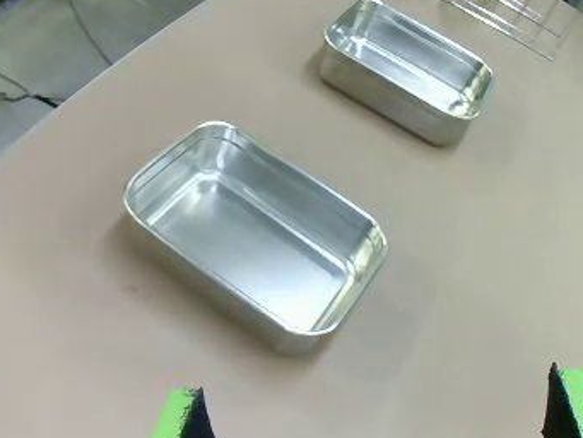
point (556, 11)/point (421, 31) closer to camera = Point (421, 31).
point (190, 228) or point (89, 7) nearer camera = Point (190, 228).
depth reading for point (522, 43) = 0.842 m.
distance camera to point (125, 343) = 0.434 m.
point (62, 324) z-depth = 0.429 m.
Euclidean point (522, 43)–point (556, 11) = 0.183 m.
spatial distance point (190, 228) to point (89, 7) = 1.719 m.
